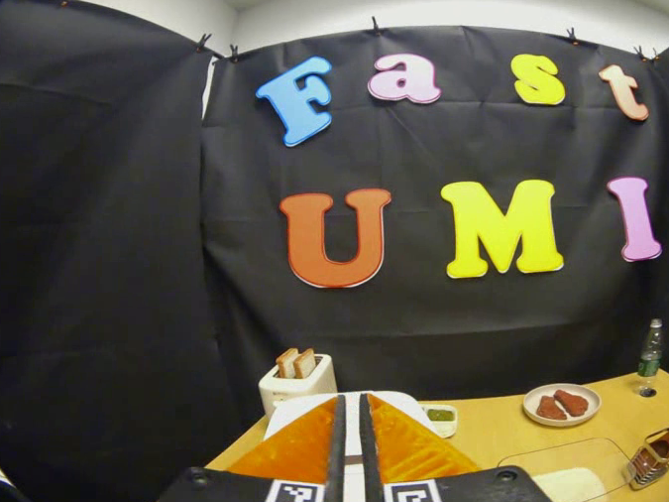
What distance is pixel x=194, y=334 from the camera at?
77.7 centimeters.
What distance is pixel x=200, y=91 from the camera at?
86.1 centimeters.
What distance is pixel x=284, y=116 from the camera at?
88.2 centimeters.
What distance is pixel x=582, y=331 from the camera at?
63.8 centimeters.
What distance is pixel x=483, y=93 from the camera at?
74.6 centimeters.
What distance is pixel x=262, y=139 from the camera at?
89.9 centimeters.
